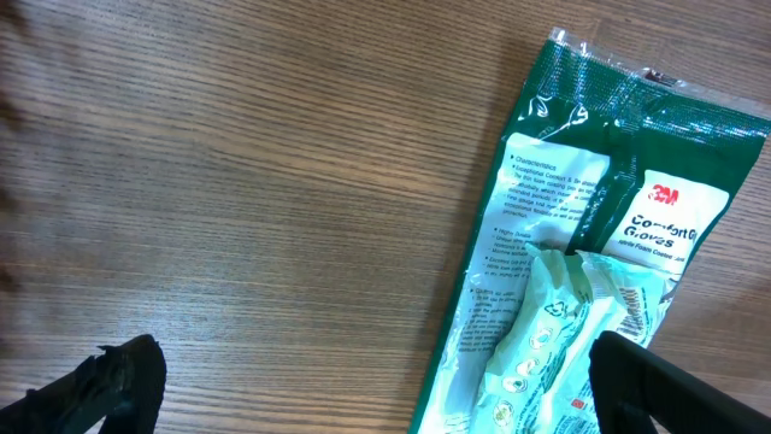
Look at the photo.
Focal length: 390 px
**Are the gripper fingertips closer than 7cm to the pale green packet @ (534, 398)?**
no

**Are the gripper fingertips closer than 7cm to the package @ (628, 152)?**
no

